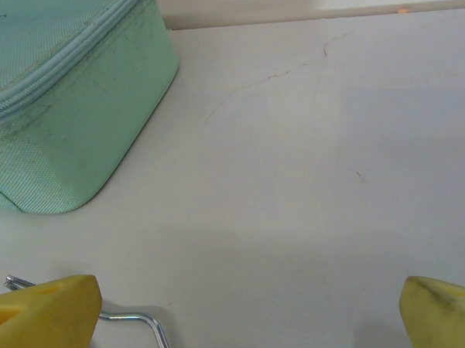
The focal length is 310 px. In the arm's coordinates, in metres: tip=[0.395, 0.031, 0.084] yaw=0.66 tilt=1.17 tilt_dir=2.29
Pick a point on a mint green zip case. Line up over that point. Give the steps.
Mint green zip case: pixel (70, 98)
Where the gripper would land: (268, 345)
Offset right in the image ≈ -0.115 m
Offset up in the image ≈ 0.128 m
Image right, in the arm's axes = (cos(yaw), sin(yaw)) = (cos(0.66), sin(0.66)) = (0.790, 0.613)
Image up, in the arm's axes = (-sin(yaw), cos(yaw)) = (-0.613, 0.790)
Move = offset right × image right + offset up × image up = -0.115 × (0.790, 0.613) + 0.128 × (-0.613, 0.790) = (-0.169, 0.031) m
New position = tip + move = (0.395, 0.031) + (-0.169, 0.031) = (0.226, 0.062) m
Length of the move = √((-0.169)² + 0.031²) = 0.172 m
Lined up already (within 0.02 m)? 0.172 ≥ 0.02, so no
